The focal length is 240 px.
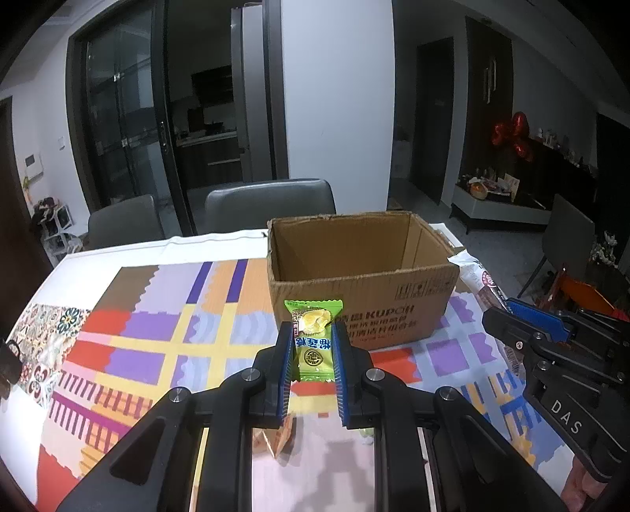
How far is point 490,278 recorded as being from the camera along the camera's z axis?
5.14 inches

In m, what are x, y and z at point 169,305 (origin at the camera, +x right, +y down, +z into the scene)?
(-0.286, 0.076, 0.425)

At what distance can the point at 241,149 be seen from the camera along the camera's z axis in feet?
4.666

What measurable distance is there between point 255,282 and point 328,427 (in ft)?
1.018

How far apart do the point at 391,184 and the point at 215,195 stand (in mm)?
3026

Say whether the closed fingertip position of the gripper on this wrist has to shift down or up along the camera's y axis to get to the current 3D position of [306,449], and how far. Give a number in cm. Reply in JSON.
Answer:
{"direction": "down", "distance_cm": 18.2}

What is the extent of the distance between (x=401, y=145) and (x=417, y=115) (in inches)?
21.05

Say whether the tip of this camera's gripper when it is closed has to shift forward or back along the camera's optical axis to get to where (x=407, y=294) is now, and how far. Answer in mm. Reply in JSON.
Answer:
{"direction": "forward", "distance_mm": 139}

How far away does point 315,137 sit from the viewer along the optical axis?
1.176m

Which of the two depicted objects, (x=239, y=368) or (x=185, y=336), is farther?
(x=185, y=336)

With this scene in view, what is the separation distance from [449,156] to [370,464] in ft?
9.414

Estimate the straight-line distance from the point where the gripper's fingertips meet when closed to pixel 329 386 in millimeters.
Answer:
213

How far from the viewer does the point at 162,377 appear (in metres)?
0.299

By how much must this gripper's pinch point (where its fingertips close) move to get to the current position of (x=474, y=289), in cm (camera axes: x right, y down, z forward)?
(11.0, -2.0, 0.7)

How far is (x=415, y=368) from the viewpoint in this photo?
12.27 inches

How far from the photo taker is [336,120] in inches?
44.18

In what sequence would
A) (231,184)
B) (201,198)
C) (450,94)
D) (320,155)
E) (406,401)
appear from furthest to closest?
(231,184)
(201,198)
(450,94)
(320,155)
(406,401)

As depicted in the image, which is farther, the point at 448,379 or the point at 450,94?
the point at 450,94

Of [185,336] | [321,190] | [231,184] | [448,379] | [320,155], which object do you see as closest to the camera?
[448,379]

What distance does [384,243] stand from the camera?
399 millimetres

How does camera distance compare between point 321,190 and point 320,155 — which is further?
point 320,155

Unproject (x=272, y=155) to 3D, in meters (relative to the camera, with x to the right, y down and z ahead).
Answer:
(-0.228, -0.644, 1.270)

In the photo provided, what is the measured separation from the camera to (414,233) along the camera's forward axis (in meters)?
0.373

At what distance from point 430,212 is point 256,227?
2.354 meters

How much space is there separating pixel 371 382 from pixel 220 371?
1.032 ft

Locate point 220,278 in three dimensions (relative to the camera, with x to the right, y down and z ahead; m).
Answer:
(-0.196, 0.023, 0.492)

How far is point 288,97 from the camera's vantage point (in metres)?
1.028
